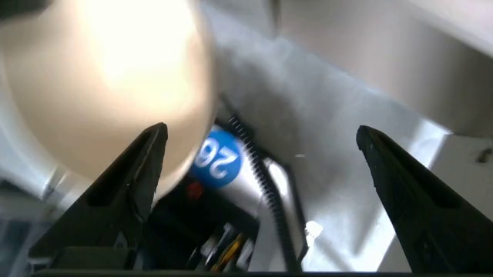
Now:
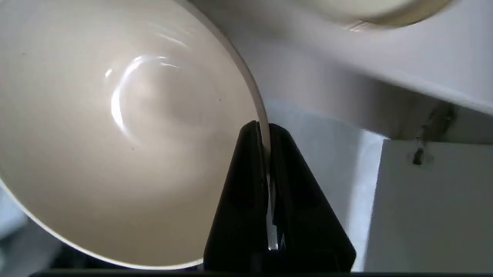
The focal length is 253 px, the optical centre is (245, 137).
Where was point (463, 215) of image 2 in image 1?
out of view
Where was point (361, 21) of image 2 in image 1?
out of view
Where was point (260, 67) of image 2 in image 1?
[336, 34]
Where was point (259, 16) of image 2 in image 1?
out of view
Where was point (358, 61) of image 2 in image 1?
[466, 27]
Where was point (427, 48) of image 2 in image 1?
out of view
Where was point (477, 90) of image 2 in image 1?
out of view
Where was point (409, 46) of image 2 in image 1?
out of view
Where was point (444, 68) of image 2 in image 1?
out of view
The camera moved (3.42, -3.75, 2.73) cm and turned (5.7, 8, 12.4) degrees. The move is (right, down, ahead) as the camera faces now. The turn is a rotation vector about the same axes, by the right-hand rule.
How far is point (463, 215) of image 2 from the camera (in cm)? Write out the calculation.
Match in image 1: out of view, so can't triangulate
Depth ≈ 30.8 cm
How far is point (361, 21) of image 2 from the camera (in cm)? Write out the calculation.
Match in image 1: out of view, so can't triangulate
Depth ≈ 19.4 cm
